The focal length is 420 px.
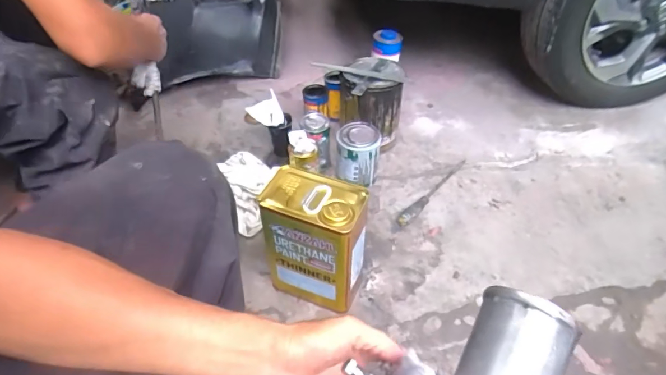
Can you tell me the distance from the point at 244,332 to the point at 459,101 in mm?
1101

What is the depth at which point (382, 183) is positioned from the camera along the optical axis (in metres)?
1.036

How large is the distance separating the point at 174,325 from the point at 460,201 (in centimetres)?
80.4

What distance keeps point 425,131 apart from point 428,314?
57.1 centimetres

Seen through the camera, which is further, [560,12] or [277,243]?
[560,12]

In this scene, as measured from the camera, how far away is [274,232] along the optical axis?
0.694 m

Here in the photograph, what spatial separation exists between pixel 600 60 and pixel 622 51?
0.060 m

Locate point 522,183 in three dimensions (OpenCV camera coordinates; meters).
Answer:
(0.475, -0.009, 1.044)

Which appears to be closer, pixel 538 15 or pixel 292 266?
pixel 292 266

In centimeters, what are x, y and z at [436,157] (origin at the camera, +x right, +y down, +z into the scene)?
(27.6, -8.0, 111.1)

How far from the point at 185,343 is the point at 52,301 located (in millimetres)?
99

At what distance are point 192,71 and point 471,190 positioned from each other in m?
0.898

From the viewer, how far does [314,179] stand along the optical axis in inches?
28.18

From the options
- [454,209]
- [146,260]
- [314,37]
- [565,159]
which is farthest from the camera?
[314,37]

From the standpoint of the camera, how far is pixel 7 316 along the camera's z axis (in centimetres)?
28.9

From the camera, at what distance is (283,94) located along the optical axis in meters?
1.374

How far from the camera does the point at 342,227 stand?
632 mm

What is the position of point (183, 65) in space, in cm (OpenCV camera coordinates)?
(-45.9, -37.3, 127.3)

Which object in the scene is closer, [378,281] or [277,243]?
[277,243]

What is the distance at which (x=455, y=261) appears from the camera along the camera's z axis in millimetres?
890

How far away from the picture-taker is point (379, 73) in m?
1.032

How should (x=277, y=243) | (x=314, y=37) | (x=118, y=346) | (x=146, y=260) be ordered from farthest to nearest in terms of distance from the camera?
(x=314, y=37) → (x=277, y=243) → (x=146, y=260) → (x=118, y=346)

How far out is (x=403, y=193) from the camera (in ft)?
3.356
